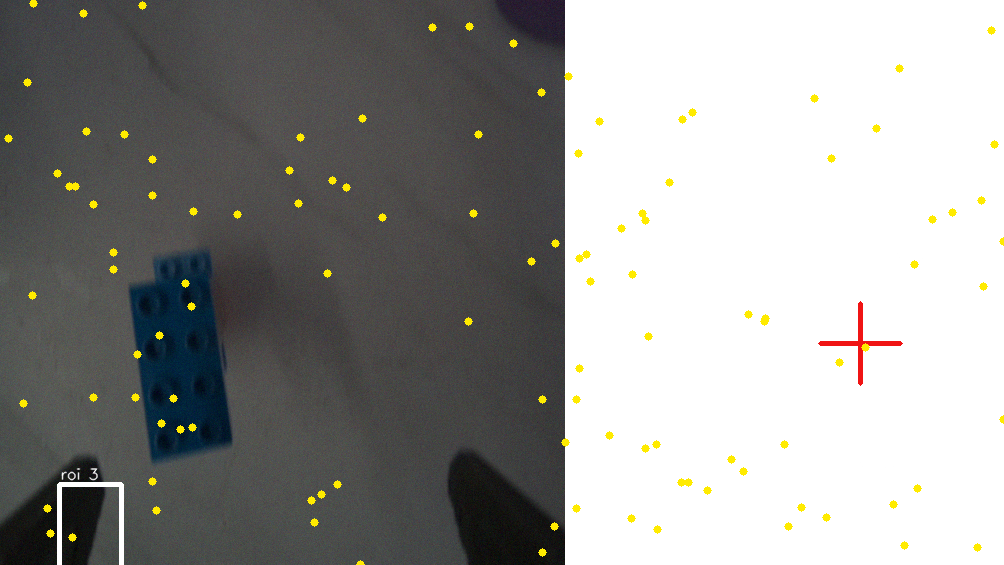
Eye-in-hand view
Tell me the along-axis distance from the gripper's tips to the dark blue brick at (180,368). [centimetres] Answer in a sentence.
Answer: In the pointing direction, the distance still to close between the jaws and the dark blue brick at (180,368) is 5.0cm.
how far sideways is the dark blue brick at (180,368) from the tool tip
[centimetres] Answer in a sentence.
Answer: The left-right offset of the dark blue brick at (180,368) with respect to the end effector is 3.7cm left.
